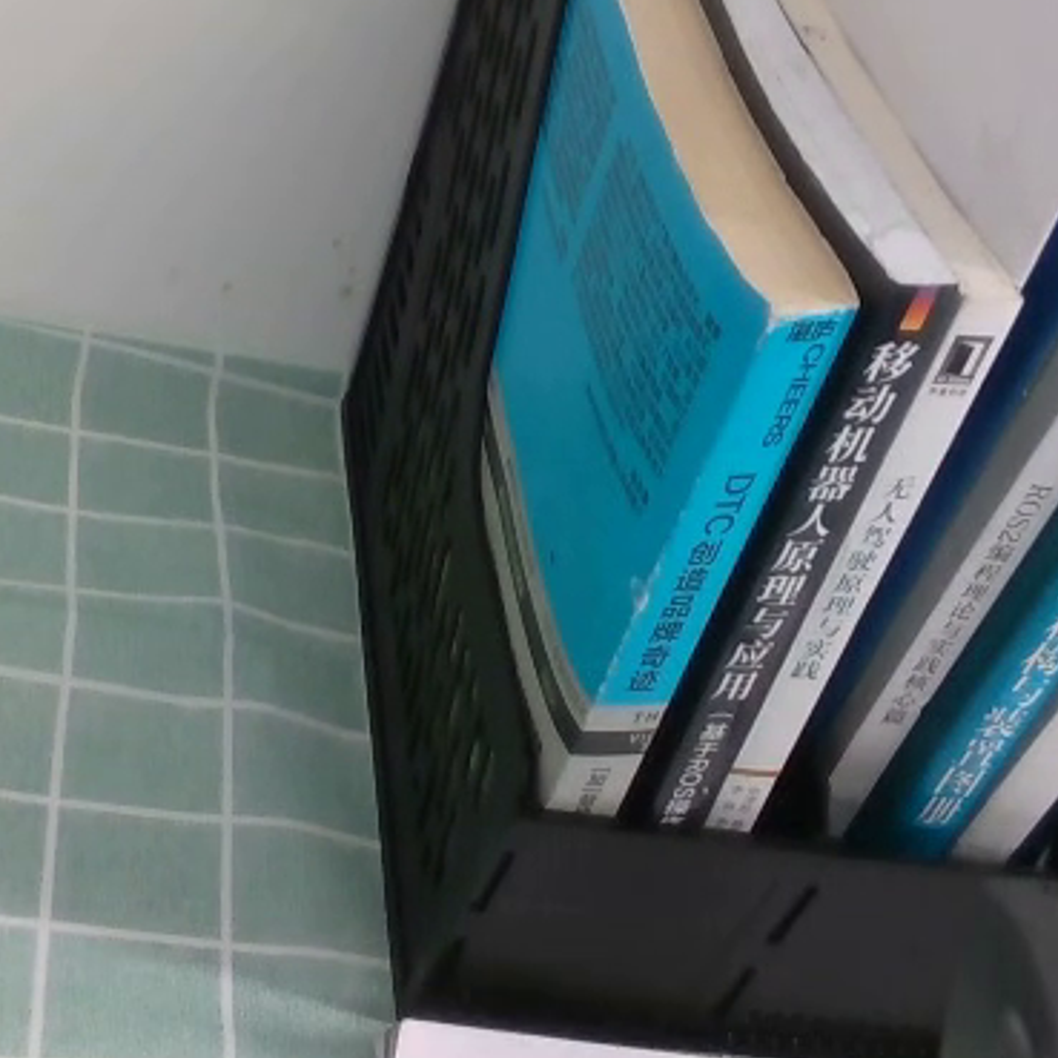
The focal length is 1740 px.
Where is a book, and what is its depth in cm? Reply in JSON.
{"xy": [675, 319], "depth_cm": 35.4}
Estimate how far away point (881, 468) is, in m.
0.36
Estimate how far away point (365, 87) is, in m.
0.63
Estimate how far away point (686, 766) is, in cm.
41.9
